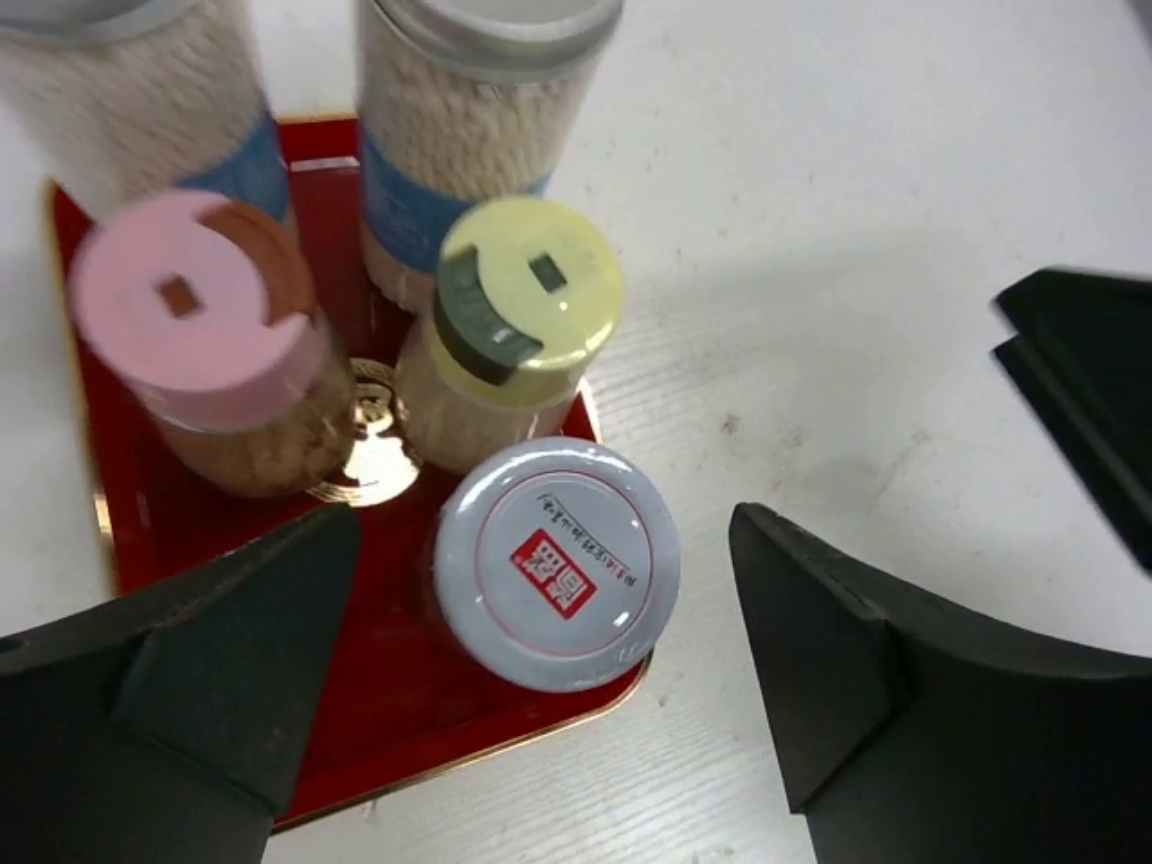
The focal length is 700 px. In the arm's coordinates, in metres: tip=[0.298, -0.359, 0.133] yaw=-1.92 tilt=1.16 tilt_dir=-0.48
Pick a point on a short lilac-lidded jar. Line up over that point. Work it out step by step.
Short lilac-lidded jar: at (558, 544)
Spot straight below the gripper: (517, 533)
Offset right in the picture ≈ 0.010 m
Offset up in the picture ≈ -0.002 m
Picture right, in the arm's axes = (cos(yaw), sin(yaw)) = (cos(-1.92), sin(-1.92)) = (-0.342, -0.940)
Picture up, in the arm's axes = (-sin(yaw), cos(yaw)) = (0.940, -0.342)
Move = offset right × picture right + offset up × picture up = 0.010 × (-0.342, -0.940) + (-0.002) × (0.940, -0.342) = (-0.005, -0.009) m
New position = tip + move = (0.298, -0.359) + (-0.005, -0.009) = (0.293, -0.368) m
Distance to move = √((-0.005)² + (-0.009)²) = 0.010 m
Already lined up (within 0.02 m)? 0.010 < 0.02, so yes
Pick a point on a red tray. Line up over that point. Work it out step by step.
Red tray: at (409, 711)
Spot straight below the gripper: (517, 533)
Offset right in the picture ≈ -0.016 m
Offset up in the picture ≈ -0.049 m
Picture right, in the arm's axes = (cos(yaw), sin(yaw)) = (cos(-1.92), sin(-1.92)) = (-0.342, -0.940)
Picture up, in the arm's axes = (-sin(yaw), cos(yaw)) = (0.940, -0.342)
Move = offset right × picture right + offset up × picture up = -0.016 × (-0.342, -0.940) + (-0.049) × (0.940, -0.342) = (-0.041, 0.032) m
New position = tip + move = (0.298, -0.359) + (-0.041, 0.032) = (0.257, -0.327) m
Distance to move = √((-0.041)² + 0.032²) = 0.052 m
Already lined up (within 0.02 m)? 0.052 ≥ 0.02, so no
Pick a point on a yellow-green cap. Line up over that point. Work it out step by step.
Yellow-green cap: at (530, 279)
Spot straight below the gripper: (517, 533)
Offset right in the picture ≈ -0.002 m
Offset up in the picture ≈ 0.060 m
Picture right, in the arm's axes = (cos(yaw), sin(yaw)) = (cos(-1.92), sin(-1.92)) = (-0.342, -0.940)
Picture up, in the arm's axes = (-sin(yaw), cos(yaw)) = (0.940, -0.342)
Move = offset right × picture right + offset up × picture up = -0.002 × (-0.342, -0.940) + 0.060 × (0.940, -0.342) = (0.057, -0.019) m
New position = tip + move = (0.298, -0.359) + (0.057, -0.019) = (0.355, -0.378) m
Distance to move = √(0.057² + (-0.019)²) = 0.060 m
Already lined up (within 0.02 m)? 0.060 ≥ 0.02, so no
